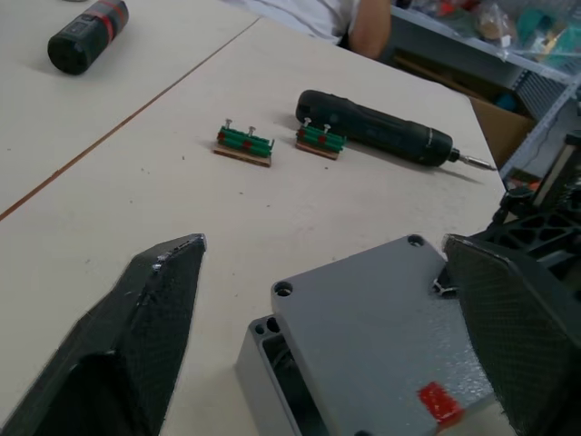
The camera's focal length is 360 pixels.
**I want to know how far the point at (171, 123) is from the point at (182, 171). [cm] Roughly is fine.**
Best guess: 7 centimeters.

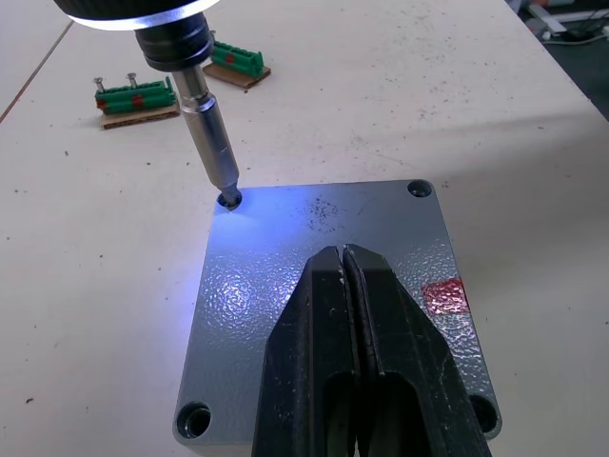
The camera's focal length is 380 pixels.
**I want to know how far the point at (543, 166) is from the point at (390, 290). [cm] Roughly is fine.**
Best guess: 16 centimeters.

